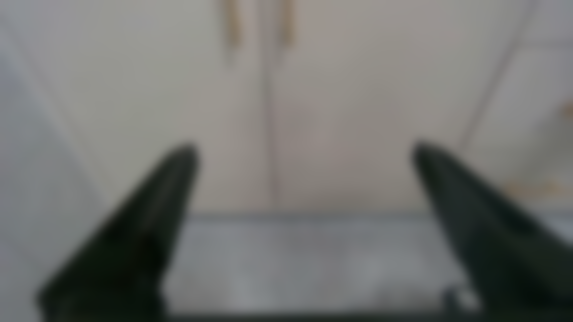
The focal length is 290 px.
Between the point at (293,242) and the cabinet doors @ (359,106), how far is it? about 452 millimetres
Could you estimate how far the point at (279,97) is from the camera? about 535 millimetres
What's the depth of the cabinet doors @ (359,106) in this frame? about 547 millimetres
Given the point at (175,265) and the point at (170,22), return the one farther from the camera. the point at (175,265)
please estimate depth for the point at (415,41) about 461 millimetres
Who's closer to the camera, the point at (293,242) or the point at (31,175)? the point at (31,175)
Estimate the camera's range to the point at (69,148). about 634 millimetres
